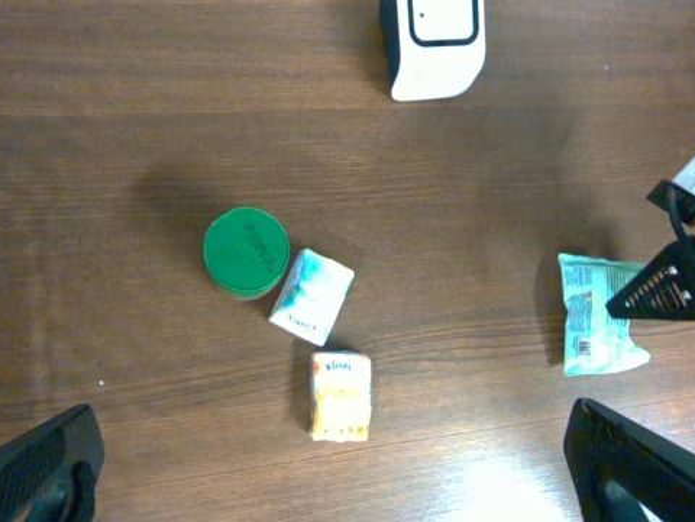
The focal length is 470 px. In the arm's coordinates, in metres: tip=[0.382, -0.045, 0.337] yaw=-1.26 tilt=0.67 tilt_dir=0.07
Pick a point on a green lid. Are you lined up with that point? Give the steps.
Green lid: at (246, 247)
Going straight down, the gripper lands at: (263, 369)
Offset right in the picture ≈ -0.020 m
Offset up in the picture ≈ 0.095 m
Picture right, in the arm's axes = (cos(yaw), sin(yaw)) = (cos(-1.26), sin(-1.26)) = (0.306, -0.952)
Picture up, in the arm's axes = (-sin(yaw), cos(yaw)) = (0.952, 0.306)
Move = offset right × picture right + offset up × picture up = -0.020 × (0.306, -0.952) + 0.095 × (0.952, 0.306) = (0.084, 0.048) m
Target = tip + move = (0.382, -0.045) + (0.084, 0.048) = (0.466, 0.003) m
Length of the move = √(0.084² + 0.048²) = 0.097 m
Lined up (within 0.02 m)? 0.097 ≥ 0.02, so no
